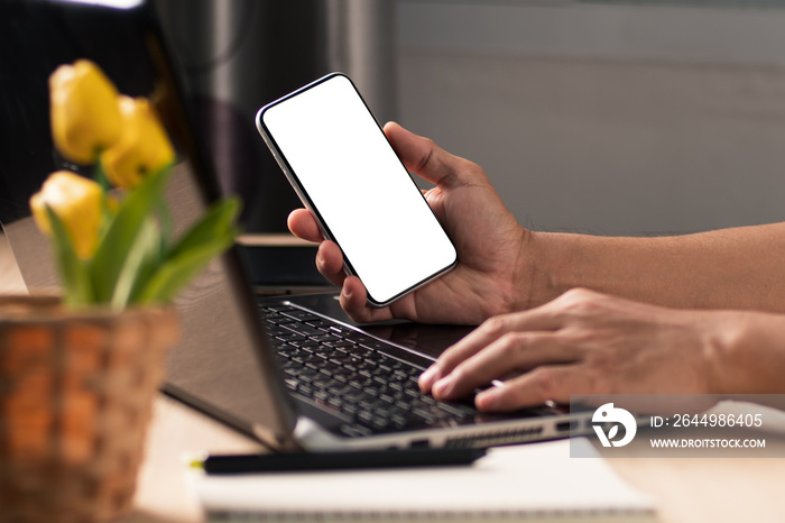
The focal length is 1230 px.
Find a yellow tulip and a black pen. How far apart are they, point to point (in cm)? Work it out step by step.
Yellow tulip: at (83, 111), depth ~ 53.6 cm
Black pen: at (339, 460), depth ~ 60.3 cm
Gap in the image plane ~ 19.6 cm
Depth gap = 60.3 - 53.6 = 6.7 cm
Distance = sqrt(gap in the image plane**2 + depth gap**2) = sqrt(19.6**2 + 6.7**2) = 20.7 cm
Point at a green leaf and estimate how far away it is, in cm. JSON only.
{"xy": [125, 234], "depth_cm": 53.6}
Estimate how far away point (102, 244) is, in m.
0.54
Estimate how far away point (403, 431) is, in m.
0.65
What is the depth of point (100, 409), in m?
0.53
